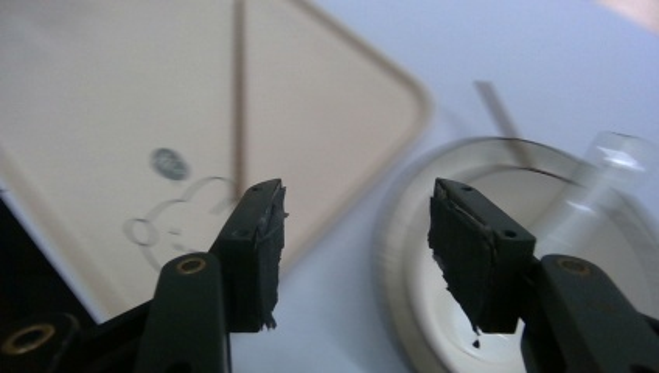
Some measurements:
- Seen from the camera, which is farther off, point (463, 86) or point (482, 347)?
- point (463, 86)
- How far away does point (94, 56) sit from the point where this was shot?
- 27.9 cm
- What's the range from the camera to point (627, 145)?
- 27.8 cm
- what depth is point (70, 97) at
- 26.3 cm
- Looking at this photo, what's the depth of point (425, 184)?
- 22.9 cm
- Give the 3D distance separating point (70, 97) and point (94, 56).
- 4.2 cm
